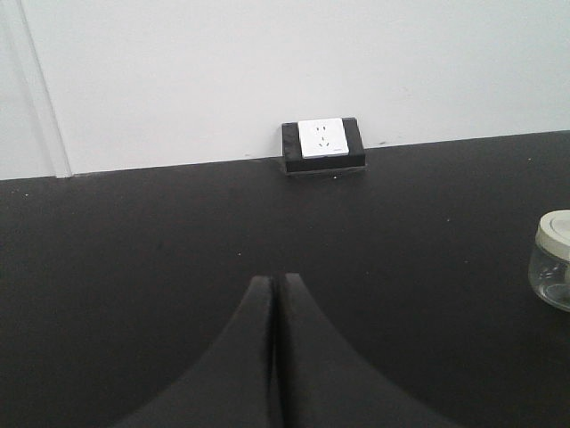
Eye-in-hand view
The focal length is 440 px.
Q1. In order to align with the lid seen at (x=553, y=235), should the arm translate left or right? Use a full sentence.
A1. Horizontally, the lid seen at (x=553, y=235) is offset from the gripper to the right.

Q2. In order to align with the jar seen at (x=549, y=269), should the arm translate left or right? Use a full sentence.
A2. Horizontally, the jar seen at (x=549, y=269) is offset from the gripper to the right.

Q3. How much more must the gripper move forward for its fingers to be level with the lid seen at (x=553, y=235)? A rough figure will do. Use a full sentence.
A3. Measured along the approach axis, the fingertips are short of the lid seen at (x=553, y=235) by 0.27 m.

Q4. How far forward must the end effector still travel before its fingertips draw level with the jar seen at (x=549, y=269)? A rough figure will do. Use a full sentence.
A4. Counting only the direction the gripper points, the jar seen at (x=549, y=269) is ahead of the jaw tips by 0.26 m.

